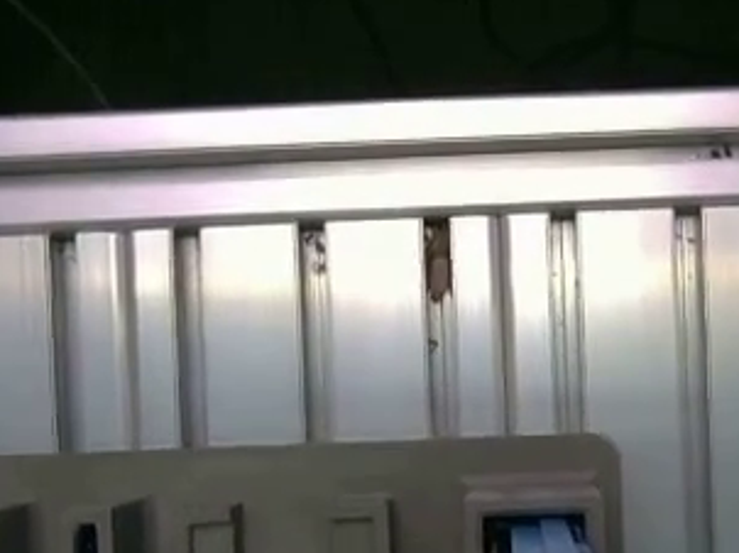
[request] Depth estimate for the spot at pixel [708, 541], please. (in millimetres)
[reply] 293
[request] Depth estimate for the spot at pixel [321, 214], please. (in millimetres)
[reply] 319
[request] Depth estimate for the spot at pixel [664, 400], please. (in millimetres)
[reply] 298
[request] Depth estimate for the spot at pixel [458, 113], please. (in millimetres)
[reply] 315
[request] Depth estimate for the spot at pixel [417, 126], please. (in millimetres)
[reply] 316
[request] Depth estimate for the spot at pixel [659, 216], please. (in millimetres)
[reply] 304
